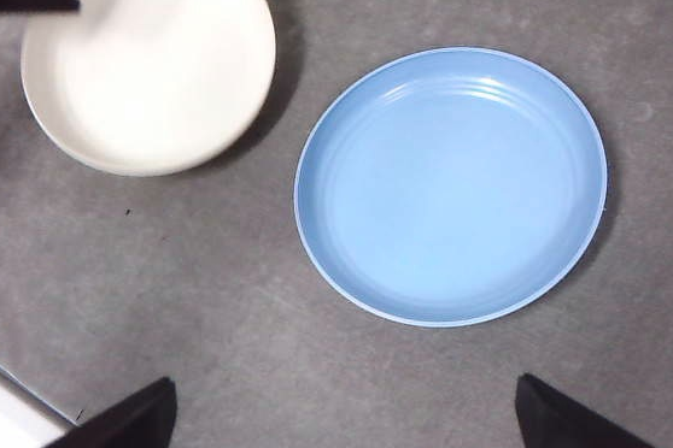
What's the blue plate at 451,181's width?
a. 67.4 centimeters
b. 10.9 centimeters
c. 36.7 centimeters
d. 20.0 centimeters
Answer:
d.
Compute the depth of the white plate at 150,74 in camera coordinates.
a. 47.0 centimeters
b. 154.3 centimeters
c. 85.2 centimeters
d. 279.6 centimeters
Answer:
a.
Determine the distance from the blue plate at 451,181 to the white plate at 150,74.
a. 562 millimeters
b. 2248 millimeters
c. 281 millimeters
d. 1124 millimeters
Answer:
c.
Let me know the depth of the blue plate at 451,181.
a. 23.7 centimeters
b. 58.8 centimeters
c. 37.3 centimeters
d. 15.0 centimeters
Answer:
c.
